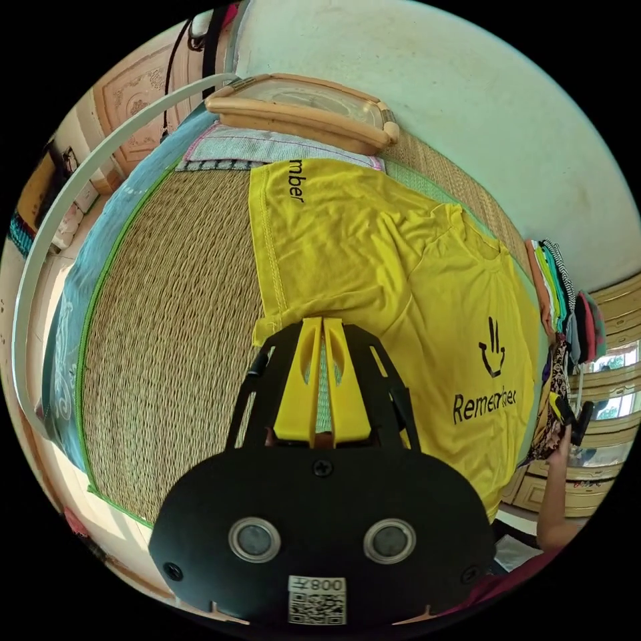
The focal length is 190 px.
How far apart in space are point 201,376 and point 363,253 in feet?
0.838

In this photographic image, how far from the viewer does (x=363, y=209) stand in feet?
0.846

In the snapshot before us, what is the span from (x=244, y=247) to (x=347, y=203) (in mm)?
167

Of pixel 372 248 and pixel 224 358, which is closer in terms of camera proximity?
pixel 224 358

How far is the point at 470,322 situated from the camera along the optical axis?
29.5 cm

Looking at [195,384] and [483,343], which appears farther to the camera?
[483,343]

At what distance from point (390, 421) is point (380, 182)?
0.350 m

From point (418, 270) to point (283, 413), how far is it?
0.286 m

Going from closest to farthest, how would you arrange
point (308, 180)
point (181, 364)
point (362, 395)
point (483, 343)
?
point (362, 395), point (181, 364), point (308, 180), point (483, 343)

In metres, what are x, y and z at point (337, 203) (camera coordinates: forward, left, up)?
(0.246, -0.022, 0.183)

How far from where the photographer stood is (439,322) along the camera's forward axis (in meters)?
0.267

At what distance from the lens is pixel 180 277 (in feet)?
0.593

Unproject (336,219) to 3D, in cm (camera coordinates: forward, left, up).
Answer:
(24.2, -1.9, 15.2)

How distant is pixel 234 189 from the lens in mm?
213

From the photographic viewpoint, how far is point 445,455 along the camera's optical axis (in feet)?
0.760

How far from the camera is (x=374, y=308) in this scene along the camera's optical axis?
235 millimetres

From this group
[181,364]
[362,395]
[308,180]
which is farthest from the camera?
[308,180]

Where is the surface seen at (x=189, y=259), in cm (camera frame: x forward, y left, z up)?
(18.7, 16.2, 8.2)

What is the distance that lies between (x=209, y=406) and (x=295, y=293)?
16.1cm

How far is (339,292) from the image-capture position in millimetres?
229

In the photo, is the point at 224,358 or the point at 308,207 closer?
the point at 224,358

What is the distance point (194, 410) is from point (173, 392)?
31mm

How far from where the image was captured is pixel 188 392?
16.8cm
